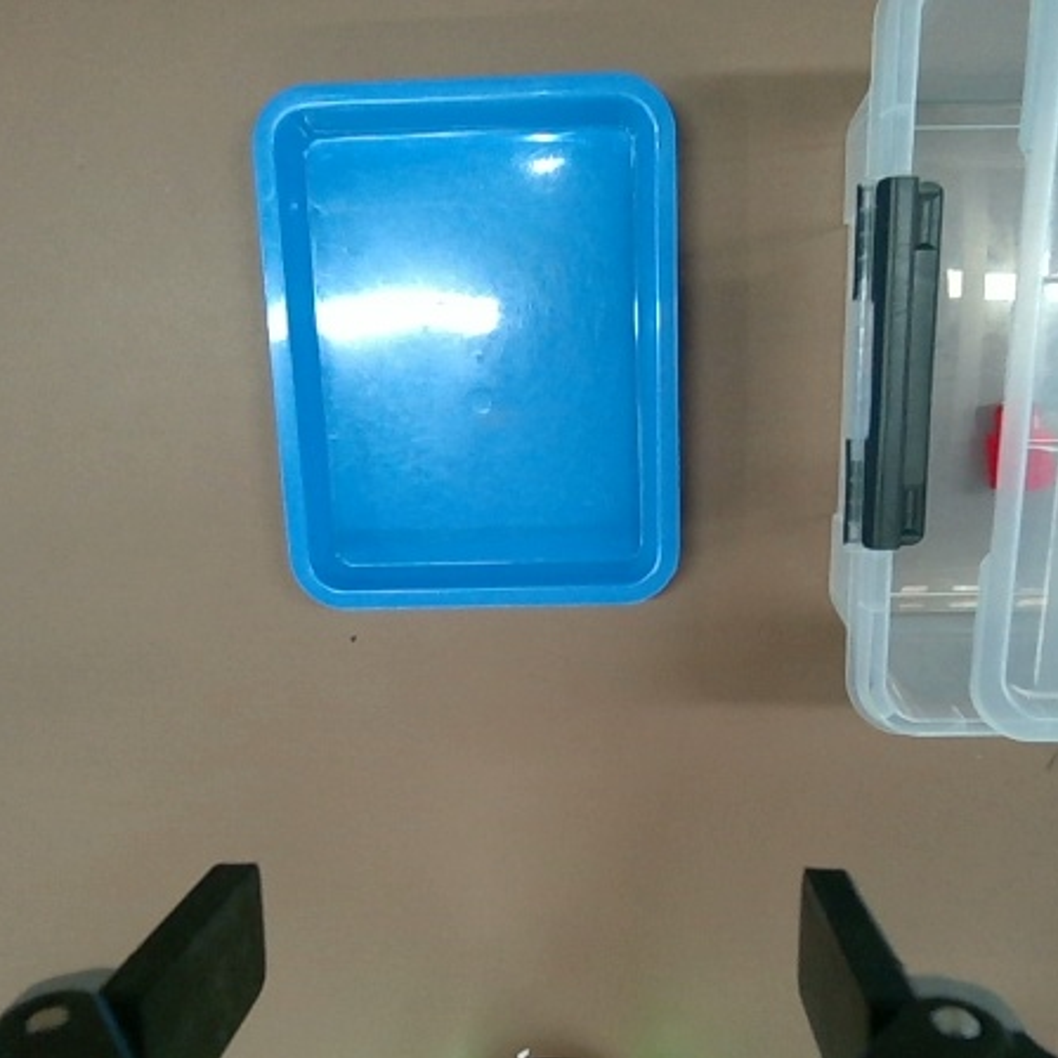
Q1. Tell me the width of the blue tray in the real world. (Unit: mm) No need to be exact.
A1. About 259 millimeters, judging by the image.

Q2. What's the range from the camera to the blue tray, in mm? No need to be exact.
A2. Depth: 599 millimeters.

